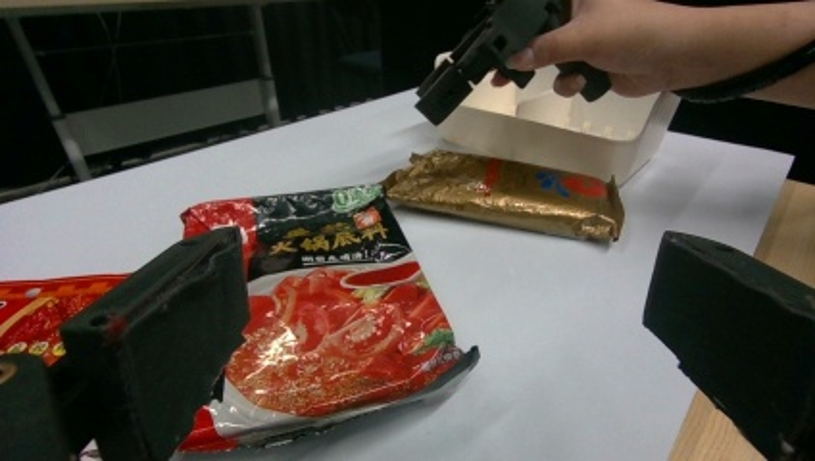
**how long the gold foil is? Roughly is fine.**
7 in

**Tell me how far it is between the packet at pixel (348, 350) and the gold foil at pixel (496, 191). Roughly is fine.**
8 in

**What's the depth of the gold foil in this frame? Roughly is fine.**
13 in

